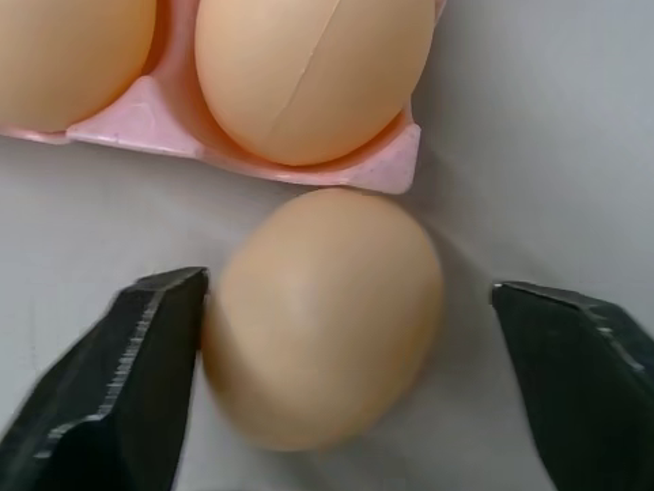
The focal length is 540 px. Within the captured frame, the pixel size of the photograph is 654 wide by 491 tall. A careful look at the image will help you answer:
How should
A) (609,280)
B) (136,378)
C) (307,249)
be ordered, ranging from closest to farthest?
1. (136,378)
2. (307,249)
3. (609,280)

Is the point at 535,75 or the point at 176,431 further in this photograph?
the point at 535,75

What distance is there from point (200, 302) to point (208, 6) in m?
0.050

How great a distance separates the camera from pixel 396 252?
88 millimetres

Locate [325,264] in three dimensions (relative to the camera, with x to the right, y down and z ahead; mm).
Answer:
(0, 3, 82)

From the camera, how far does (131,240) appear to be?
116 mm

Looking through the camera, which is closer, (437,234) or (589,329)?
(589,329)

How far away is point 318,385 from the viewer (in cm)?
8.0

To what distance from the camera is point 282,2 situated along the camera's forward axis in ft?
0.264

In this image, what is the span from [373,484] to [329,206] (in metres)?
0.053

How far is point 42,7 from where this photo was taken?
0.078 metres

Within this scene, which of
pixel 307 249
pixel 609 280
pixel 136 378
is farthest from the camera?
pixel 609 280

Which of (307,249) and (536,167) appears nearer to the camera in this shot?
(307,249)

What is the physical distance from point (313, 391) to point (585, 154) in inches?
3.13

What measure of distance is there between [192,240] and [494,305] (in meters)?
0.064

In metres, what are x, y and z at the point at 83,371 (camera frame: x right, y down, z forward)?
(-0.029, 0.015, 0.062)

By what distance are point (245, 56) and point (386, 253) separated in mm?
38

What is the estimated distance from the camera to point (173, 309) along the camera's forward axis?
0.271 ft

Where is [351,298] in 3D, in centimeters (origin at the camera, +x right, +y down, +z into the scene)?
(0.4, 0.8, 8.1)

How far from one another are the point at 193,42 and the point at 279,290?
0.047 metres

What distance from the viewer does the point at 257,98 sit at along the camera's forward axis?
0.088m

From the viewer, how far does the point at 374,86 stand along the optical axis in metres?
0.086

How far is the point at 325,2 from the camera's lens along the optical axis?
0.080 meters
